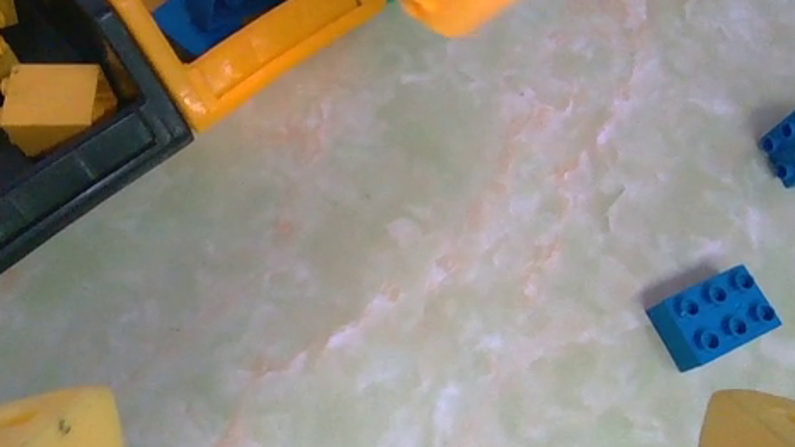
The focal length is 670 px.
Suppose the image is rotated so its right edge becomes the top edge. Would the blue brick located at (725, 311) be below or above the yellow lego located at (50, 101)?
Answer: above
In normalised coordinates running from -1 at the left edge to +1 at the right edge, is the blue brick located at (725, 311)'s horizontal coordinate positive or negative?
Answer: positive
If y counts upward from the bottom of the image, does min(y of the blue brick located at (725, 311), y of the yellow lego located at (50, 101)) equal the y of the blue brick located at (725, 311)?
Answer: yes
